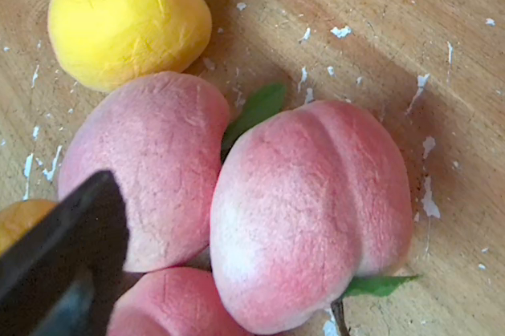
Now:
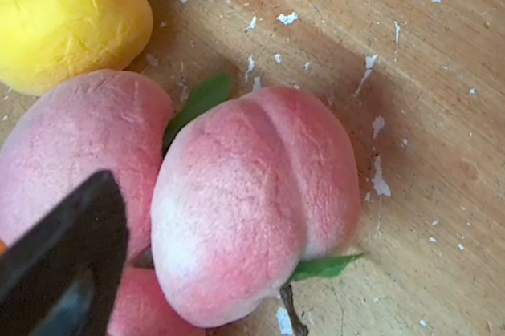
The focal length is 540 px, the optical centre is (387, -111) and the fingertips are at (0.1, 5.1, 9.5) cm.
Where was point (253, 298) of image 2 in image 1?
[307, 310]
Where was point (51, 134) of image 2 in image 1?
[120, 131]
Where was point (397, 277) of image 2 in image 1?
[444, 302]
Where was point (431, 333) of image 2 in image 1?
out of view
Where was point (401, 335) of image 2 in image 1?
out of view
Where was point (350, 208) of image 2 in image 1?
[403, 228]
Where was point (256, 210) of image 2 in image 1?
[313, 222]
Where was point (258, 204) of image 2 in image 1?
[315, 217]
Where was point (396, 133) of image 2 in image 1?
[446, 155]
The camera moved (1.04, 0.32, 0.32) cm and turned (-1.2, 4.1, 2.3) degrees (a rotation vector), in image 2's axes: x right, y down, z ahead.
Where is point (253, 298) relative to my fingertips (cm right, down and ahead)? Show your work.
Match in image 1: (307, 310)
Lens distortion: small
Without the rotation = (307, 310) rotated by (1.2, -4.1, -2.3) degrees = (285, 301)
Parallax in x = 285 − 253 = 32 px
Pixels from centre = 285 − 387 = -102 px
Depth = (focal length × move right − pixels from centre × move ahead) ÷ parallax = (540 × 1.04 − (-102) × 0.32) ÷ 32 = (561.6 − (-32.64)) ÷ 32 = 594.24 ÷ 32 = 18.6 cm
Right of the camera ≈ -4.6 cm
Down from the camera ≈ 13.2 cm
From the fingertips = (right, down, depth) − fingertips = (-4.6, 13.2, 18.6) − (0.1, 5.1, 9.5) = (-4.7, 8.1, 9.1) cm
If I closed now, would that point be between the fingertips? no
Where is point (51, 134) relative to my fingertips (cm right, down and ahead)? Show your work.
Match in image 1: (120, 131)
Lens distortion: small
Without the rotation = (120, 131) rotated by (1.2, -4.1, -2.3) degrees = (83, 138)
Parallax in x = 83 − 51 = 32 px
Pixels from centre = 83 − 387 = -304 px
Depth = (focal length × move right − pixels from centre × move ahead) ÷ parallax = (540 × 1.04 − (-304) × 0.32) ÷ 32 = (561.6 − (-97.28)) ÷ 32 = 658.88 ÷ 32 = 20.6 cm
Right of the camera ≈ -12.8 cm
Down from the camera ≈ 8.7 cm
From the fingertips = (right, down, depth) − fingertips = (-12.8, 8.7, 20.6) − (0.1, 5.1, 9.5) = (-12.9, 3.6, 11.1) cm
If I closed now, would that point be between the fingertips? no
